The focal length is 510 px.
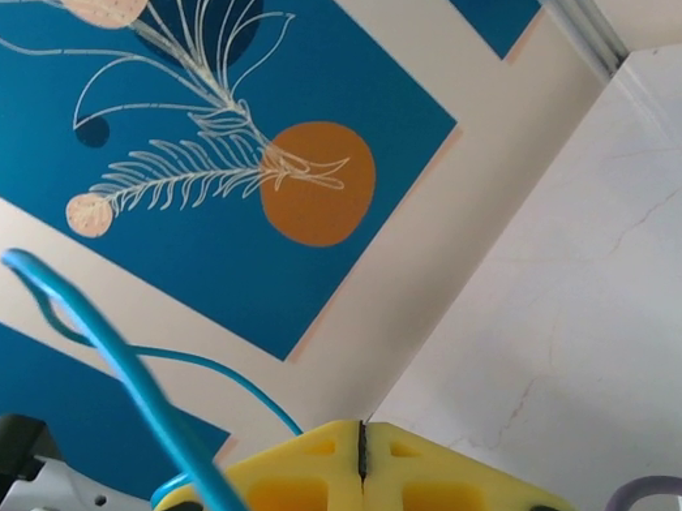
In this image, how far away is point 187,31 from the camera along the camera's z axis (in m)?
0.58

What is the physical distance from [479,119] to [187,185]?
1.337ft

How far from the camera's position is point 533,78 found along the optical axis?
73.6 centimetres

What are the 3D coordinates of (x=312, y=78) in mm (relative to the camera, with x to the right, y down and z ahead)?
(-35, -217, 634)

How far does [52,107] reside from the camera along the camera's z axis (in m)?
0.56

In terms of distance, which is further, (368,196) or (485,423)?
(368,196)

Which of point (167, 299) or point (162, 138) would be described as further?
point (167, 299)

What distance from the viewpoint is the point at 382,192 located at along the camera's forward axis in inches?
27.42

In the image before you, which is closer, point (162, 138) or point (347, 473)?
point (347, 473)

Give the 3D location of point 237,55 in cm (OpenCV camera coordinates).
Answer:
(-11.9, -23.2, 60.1)

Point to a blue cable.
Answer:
(114, 343)

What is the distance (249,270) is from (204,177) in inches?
5.05

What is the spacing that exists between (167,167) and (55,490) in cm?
41.7

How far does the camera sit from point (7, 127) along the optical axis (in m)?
0.55

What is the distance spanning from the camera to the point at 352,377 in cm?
74.4

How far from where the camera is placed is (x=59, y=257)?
59.0cm

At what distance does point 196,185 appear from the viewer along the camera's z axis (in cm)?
61.8

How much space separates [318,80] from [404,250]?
25.7cm
